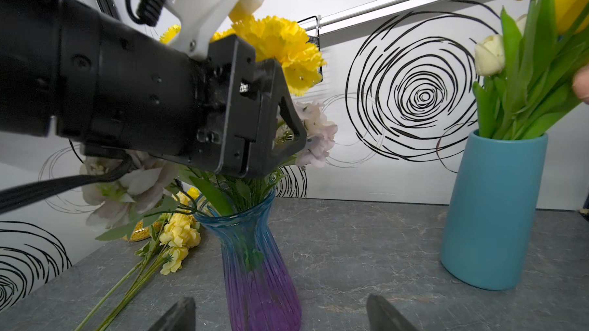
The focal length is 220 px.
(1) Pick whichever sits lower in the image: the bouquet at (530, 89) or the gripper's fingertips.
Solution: The gripper's fingertips
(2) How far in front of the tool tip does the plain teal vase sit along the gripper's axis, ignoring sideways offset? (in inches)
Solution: 7.1 inches
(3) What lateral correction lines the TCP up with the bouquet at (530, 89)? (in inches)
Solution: Right by 10.0 inches
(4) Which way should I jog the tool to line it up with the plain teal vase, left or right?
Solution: Right
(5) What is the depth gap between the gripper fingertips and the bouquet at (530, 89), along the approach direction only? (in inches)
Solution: 7.1 inches
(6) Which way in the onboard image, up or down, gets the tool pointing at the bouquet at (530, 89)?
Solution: Up
